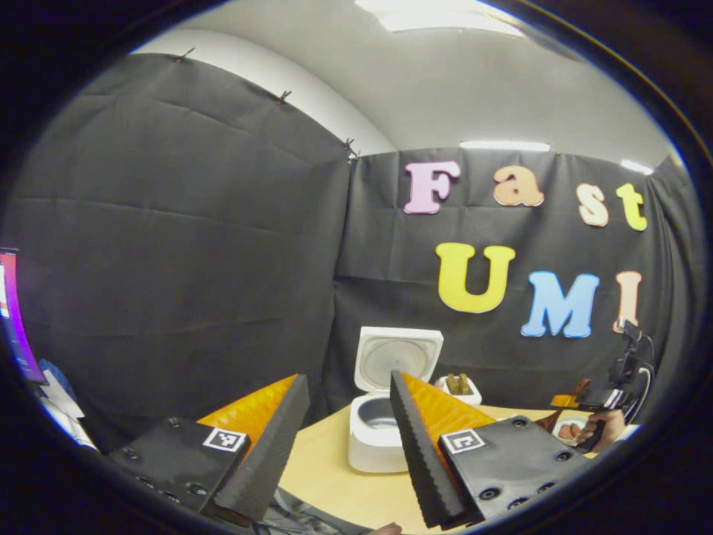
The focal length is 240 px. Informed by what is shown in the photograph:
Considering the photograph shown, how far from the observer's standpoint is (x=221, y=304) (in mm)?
749

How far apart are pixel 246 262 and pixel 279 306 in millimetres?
273

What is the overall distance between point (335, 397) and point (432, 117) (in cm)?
299.8

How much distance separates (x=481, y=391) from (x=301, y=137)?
1690mm

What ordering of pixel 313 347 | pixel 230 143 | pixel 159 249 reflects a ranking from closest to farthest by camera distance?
pixel 159 249, pixel 230 143, pixel 313 347

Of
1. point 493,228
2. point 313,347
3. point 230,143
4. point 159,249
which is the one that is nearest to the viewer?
point 159,249

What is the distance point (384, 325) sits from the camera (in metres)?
1.14

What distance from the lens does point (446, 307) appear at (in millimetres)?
1011

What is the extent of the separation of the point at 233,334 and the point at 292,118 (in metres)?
1.20

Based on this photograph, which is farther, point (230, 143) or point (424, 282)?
point (424, 282)

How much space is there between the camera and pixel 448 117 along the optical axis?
1.93m

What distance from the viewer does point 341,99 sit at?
1838mm

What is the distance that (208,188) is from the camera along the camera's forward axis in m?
0.68

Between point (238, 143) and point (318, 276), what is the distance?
0.81m

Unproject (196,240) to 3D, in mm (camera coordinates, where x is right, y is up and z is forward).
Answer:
(-534, 105, 661)

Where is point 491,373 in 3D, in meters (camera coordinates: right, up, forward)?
(0.616, -0.542, 0.854)

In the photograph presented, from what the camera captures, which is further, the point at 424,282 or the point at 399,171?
the point at 399,171

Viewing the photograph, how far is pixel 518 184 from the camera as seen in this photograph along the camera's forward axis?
895mm

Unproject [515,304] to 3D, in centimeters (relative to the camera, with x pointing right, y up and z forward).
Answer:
(69.2, -17.8, 85.8)

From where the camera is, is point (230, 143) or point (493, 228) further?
point (493, 228)

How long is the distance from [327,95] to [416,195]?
1.56 meters

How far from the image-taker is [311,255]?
115.3 centimetres

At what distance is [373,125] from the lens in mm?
2350
